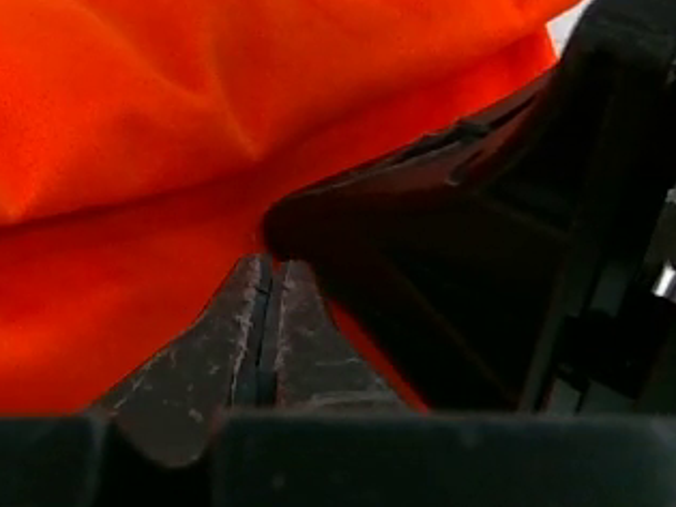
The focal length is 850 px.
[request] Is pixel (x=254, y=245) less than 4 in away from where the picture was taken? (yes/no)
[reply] No
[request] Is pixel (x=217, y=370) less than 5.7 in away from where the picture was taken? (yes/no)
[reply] Yes
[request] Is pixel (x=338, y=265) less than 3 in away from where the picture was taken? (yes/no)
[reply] No
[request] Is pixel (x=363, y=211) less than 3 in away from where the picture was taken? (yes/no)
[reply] No
